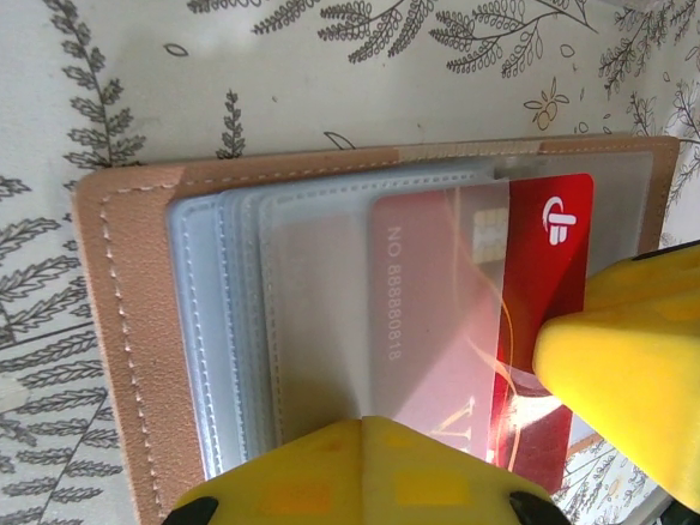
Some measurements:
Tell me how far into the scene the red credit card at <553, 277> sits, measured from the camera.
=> 10.6 cm
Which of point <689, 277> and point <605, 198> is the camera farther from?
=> point <605, 198>
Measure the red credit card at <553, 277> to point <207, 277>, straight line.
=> 7.6 cm
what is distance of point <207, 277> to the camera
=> 7.1 cm
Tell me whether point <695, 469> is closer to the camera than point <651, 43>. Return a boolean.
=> true
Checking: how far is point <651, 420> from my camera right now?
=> 8.5 cm
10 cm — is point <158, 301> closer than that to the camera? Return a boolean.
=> true
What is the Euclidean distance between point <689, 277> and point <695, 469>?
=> 4.6 cm
